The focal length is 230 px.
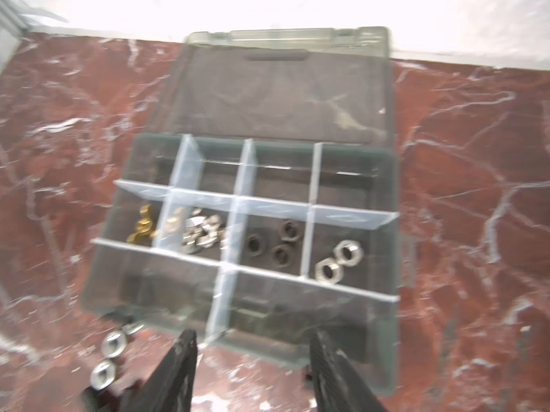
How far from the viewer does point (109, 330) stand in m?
0.254

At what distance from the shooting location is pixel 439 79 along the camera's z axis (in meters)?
0.318

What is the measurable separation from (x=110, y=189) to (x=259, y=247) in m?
0.234

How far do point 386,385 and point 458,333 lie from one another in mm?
99

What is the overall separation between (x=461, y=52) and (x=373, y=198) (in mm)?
231

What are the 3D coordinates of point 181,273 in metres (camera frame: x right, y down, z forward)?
(-0.112, 0.076, 0.268)

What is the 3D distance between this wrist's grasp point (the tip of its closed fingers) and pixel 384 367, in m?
0.158

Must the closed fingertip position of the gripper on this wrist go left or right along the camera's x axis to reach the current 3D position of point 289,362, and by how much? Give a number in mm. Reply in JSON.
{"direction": "right", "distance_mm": 22}

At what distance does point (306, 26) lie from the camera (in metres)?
0.353

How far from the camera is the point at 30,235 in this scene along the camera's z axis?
0.986 ft

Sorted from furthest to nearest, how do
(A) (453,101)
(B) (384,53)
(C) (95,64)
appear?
(C) (95,64) > (B) (384,53) > (A) (453,101)

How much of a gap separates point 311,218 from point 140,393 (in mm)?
176

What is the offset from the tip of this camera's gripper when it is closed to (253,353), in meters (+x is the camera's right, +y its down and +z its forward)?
(-0.008, 0.066, 0.103)

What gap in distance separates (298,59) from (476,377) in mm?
390

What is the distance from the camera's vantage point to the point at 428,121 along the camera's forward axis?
301 millimetres

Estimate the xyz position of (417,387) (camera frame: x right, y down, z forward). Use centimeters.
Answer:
(12.6, 15.3, 22.4)

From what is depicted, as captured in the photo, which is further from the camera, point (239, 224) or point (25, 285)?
point (25, 285)

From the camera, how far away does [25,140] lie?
0.355 meters

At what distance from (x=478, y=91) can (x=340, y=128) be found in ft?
0.541

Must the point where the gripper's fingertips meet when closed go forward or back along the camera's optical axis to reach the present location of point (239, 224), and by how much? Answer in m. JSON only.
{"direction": "forward", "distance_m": 0.160}

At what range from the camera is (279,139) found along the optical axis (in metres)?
0.309

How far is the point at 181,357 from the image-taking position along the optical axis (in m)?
0.073

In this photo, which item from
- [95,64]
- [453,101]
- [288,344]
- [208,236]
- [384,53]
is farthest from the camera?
[95,64]

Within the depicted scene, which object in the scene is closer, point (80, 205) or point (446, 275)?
point (446, 275)

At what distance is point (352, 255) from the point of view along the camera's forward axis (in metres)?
0.253

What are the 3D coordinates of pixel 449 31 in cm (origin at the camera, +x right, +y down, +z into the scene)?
(22.2, -21.1, 32.8)

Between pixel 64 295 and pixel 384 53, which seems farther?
pixel 384 53
